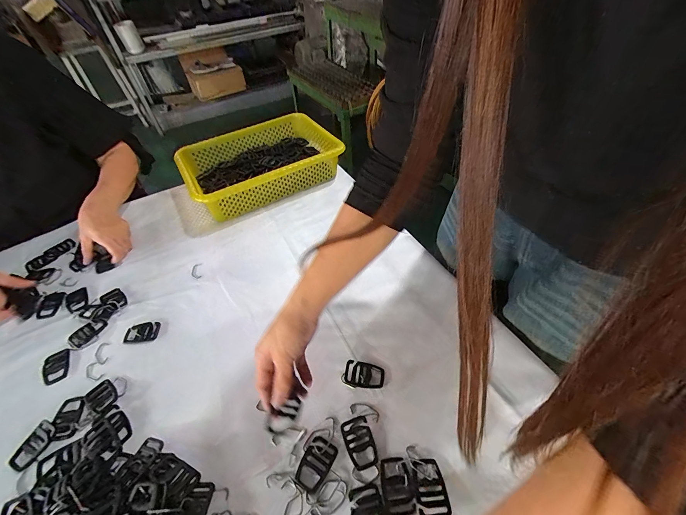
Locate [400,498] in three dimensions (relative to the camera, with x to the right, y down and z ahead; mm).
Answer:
(65, 269, 343)

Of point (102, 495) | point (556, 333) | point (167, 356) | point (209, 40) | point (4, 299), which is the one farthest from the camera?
point (209, 40)

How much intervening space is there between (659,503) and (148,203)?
0.892 metres

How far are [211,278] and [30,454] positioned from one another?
0.319 m

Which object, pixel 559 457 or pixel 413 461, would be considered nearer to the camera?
pixel 559 457

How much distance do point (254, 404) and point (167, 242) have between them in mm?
413

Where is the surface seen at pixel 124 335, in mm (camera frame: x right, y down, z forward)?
(-357, 128, 502)

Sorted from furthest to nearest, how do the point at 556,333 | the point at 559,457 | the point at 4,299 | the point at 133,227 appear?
the point at 133,227 > the point at 4,299 > the point at 556,333 > the point at 559,457

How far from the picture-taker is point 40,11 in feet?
5.425

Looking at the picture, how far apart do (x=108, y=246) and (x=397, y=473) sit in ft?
2.096

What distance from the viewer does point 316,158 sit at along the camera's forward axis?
2.250ft

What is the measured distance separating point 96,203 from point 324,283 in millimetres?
552

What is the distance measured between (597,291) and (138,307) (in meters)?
0.681

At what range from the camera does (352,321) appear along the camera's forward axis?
498 millimetres

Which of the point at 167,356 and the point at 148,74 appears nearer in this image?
the point at 167,356

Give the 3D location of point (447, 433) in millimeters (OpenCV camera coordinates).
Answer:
(130, 220, 383)

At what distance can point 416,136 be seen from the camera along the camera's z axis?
8.42 inches

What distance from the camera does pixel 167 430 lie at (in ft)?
1.315

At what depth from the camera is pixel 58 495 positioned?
13.20 inches

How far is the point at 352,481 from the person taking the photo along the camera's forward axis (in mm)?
357

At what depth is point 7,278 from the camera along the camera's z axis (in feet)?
1.767

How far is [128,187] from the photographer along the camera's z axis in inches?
28.46
